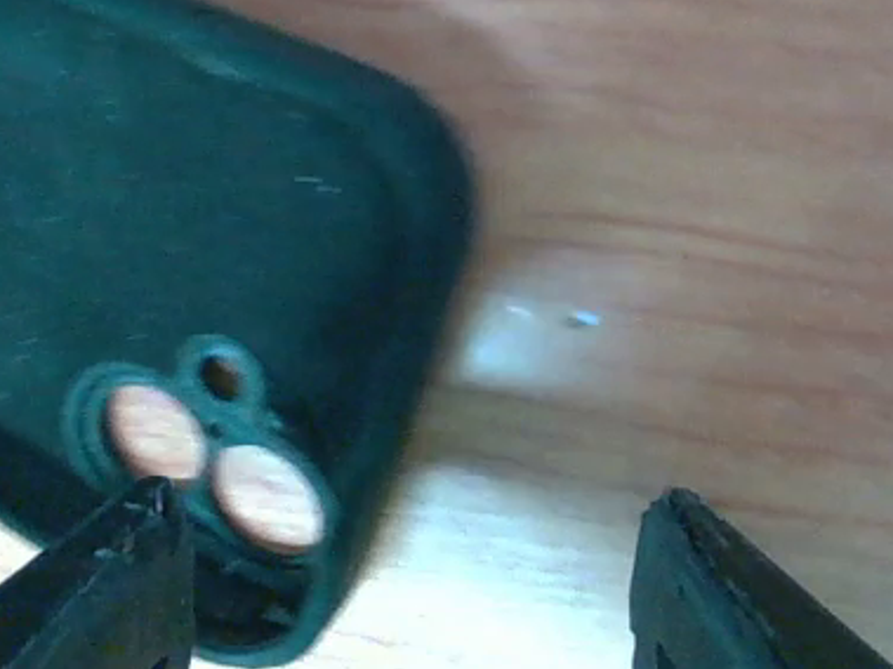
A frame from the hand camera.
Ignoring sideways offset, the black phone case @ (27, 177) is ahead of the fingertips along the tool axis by 3.7 cm.
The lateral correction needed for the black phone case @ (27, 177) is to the left.
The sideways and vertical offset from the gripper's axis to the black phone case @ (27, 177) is 5.1 cm to the left and 2.1 cm up.
